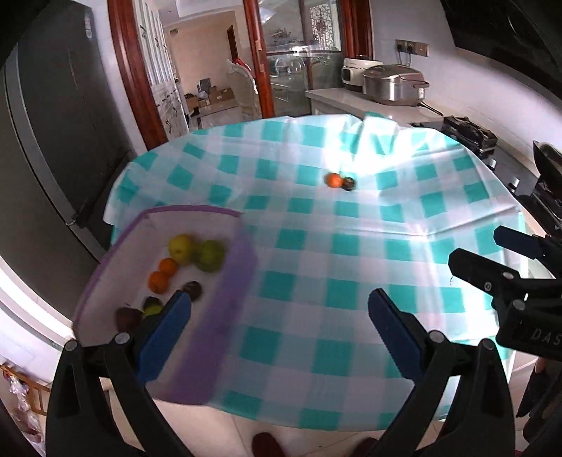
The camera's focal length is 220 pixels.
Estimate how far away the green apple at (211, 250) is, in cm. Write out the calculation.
True span ~ 6.2 cm
Edges: (206, 271), (215, 239)
Apparent span = sqrt((215 - 206)**2 + (271 - 239)**2) = 33 px
Depth = focal length * true span / apparent span = 220 * 6.2 / 33 = 41.3 cm
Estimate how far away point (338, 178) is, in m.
0.552
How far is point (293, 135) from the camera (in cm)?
55.0
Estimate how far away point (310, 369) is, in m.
0.272
